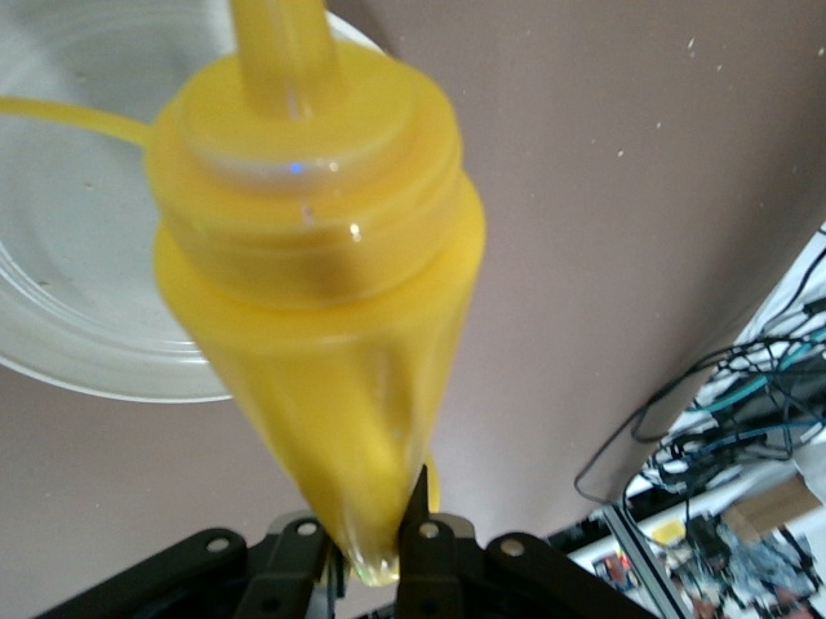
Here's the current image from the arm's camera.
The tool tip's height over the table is 13.3 centimetres.
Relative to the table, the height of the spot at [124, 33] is 1.9 centimetres.
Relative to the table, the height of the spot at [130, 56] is 1.6 centimetres.
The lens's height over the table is 19.5 centimetres.
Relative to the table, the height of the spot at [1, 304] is 1.6 centimetres.
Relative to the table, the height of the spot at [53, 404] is 0.0 centimetres.
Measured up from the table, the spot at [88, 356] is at 1.7 centimetres.
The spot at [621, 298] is 0.0 centimetres above the table.
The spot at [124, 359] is 1.6 centimetres above the table.
